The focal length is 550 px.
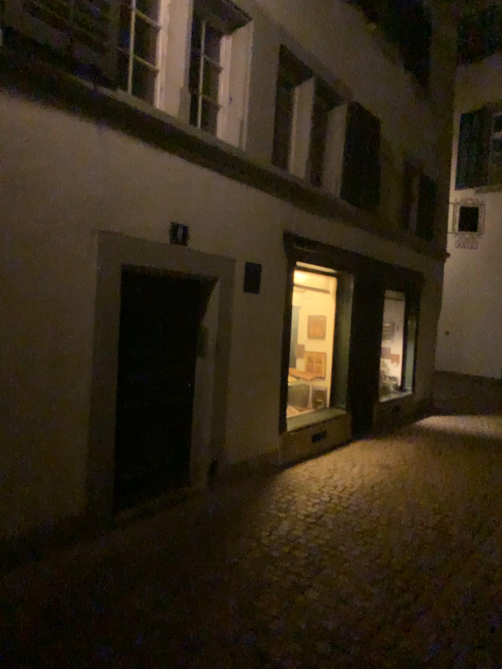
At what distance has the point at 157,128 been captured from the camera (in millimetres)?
3941

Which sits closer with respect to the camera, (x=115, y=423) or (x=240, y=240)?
(x=115, y=423)

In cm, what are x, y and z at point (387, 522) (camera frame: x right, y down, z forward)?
(112, 160, 453)

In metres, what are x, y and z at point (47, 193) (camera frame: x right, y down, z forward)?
(-1.20, -0.79, 3.26)

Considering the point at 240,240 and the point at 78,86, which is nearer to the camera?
the point at 78,86

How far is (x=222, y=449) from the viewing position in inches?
197

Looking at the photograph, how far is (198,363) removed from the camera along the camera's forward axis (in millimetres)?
4863

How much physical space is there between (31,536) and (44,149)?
2.30m

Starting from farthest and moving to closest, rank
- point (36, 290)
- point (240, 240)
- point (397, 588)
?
point (240, 240) → point (397, 588) → point (36, 290)

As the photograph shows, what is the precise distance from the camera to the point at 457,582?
11.8 feet

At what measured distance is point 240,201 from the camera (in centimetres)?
489

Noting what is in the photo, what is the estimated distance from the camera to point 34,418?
10.8 ft

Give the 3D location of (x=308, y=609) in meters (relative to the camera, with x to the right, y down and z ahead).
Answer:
(0.33, 1.60, 3.14)

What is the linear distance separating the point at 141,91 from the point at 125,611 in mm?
3355

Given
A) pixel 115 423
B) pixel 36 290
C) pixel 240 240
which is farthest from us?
pixel 240 240

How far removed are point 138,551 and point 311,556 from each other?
3.84 feet

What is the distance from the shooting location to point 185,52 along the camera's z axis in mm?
4301

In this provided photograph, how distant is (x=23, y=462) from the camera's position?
10.7 feet

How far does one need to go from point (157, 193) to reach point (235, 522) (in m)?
2.56

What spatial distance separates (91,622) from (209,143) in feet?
11.3

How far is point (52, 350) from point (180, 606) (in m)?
1.66

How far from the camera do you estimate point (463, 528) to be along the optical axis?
4559mm
